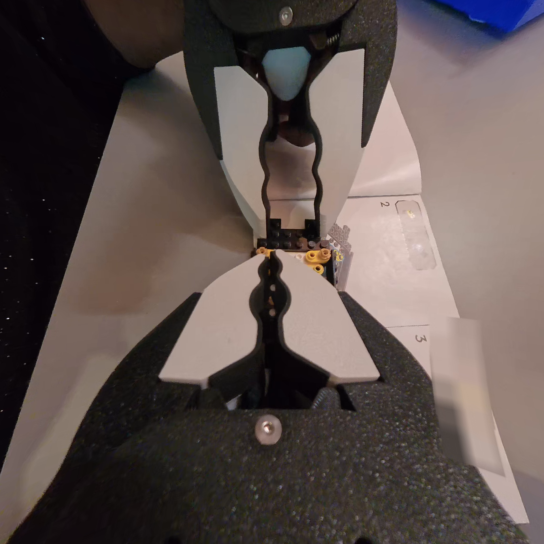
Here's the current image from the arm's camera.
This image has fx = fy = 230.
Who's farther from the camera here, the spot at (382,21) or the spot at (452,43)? the spot at (452,43)
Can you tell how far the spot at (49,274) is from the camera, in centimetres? approximately 16.0 cm
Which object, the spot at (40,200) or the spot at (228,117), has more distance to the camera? the spot at (40,200)
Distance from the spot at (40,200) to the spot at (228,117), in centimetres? approximately 16.2 cm
